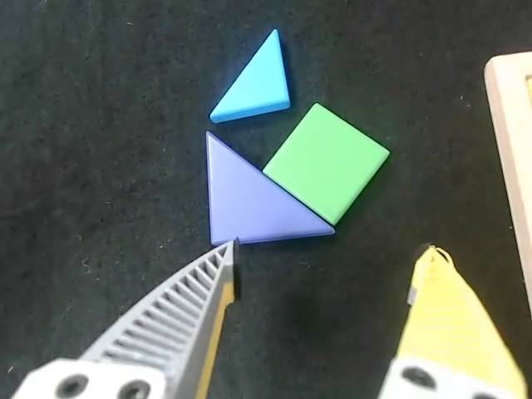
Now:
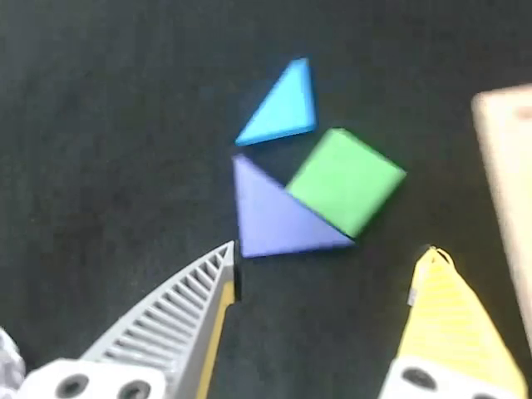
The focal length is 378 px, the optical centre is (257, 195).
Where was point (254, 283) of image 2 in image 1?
hidden
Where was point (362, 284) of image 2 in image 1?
[342, 275]
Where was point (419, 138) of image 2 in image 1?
[405, 117]
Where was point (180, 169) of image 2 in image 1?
[145, 148]
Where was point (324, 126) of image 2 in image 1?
[301, 103]
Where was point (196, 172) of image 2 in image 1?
[162, 152]
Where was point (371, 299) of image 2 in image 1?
[350, 291]
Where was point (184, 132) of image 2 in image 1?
[149, 108]
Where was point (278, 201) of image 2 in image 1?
[254, 184]
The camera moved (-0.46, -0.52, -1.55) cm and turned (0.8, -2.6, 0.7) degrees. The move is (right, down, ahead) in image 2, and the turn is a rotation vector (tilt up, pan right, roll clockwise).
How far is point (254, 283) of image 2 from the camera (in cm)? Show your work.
Same point in image 1: hidden, so can't triangulate
Estimated depth ~ 17.1 cm
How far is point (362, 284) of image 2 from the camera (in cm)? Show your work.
Same point in image 1: (342, 275)
Lens distortion: small
With the camera's turn undone = (342, 275) rotated by (-0.8, 2.6, -0.7) degrees = (362, 280)
Disparity in y = 280 - 284 = -4 px, too small to triangulate
Estimated depth ~ 16.1 cm
